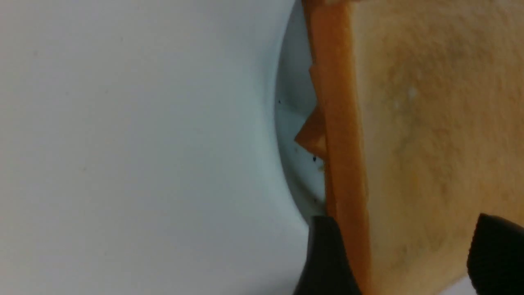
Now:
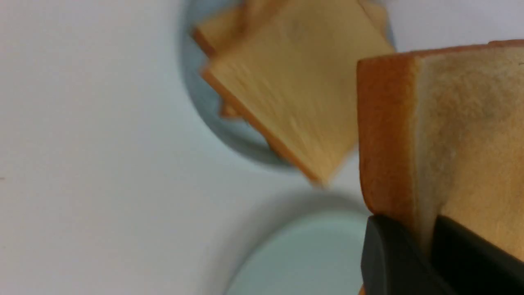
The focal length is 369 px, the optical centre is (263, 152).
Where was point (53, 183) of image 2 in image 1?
[29, 112]
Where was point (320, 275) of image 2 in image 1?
out of view
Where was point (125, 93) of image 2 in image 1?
[188, 28]
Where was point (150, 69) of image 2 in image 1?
[233, 12]
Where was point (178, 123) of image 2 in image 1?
[236, 102]
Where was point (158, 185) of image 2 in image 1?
[176, 174]
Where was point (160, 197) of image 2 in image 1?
[171, 191]
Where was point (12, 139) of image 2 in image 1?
out of view
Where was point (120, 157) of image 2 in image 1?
[142, 115]
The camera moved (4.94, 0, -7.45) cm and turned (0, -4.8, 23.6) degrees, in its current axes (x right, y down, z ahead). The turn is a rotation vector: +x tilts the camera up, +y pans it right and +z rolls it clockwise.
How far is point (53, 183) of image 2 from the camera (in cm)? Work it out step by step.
In image 1: (29, 112)
Lens distortion: small
Corrected for the turn = (29, 112) rotated by (0, 4.8, -23.6) degrees = (73, 200)
Parallax in x = 73 - 53 = 20 px
Pixels from centre = 73 - 263 = -190 px
Depth = (focal length * move right - pixels from centre * move ahead) / parallax = (369 * 4.94 - (-190) * (-7.45)) / 20 = (1822.86 - 1415.5) / 20 = 407.36 / 20 = 20.4 cm
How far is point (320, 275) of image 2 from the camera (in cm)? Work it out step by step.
In image 1: out of view, so can't triangulate
Depth by eye ~ 28.9 cm
